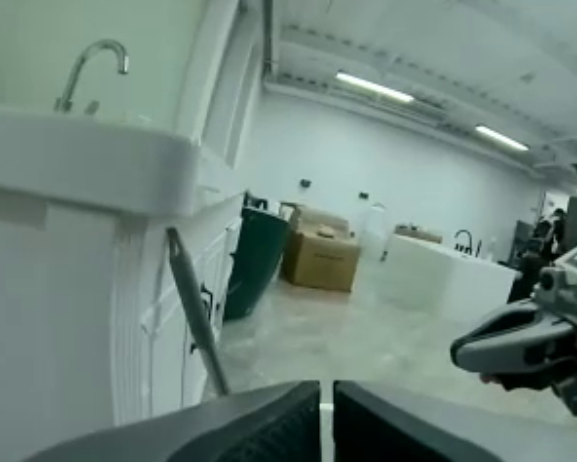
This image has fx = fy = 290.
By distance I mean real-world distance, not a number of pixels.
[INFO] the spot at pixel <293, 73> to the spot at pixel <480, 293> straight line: 14 feet.
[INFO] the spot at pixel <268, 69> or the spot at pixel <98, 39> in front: The spot at pixel <98, 39>.
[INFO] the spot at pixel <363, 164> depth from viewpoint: 15 feet.
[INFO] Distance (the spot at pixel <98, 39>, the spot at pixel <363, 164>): 14 feet.
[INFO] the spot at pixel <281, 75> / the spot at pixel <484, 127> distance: 11 feet.
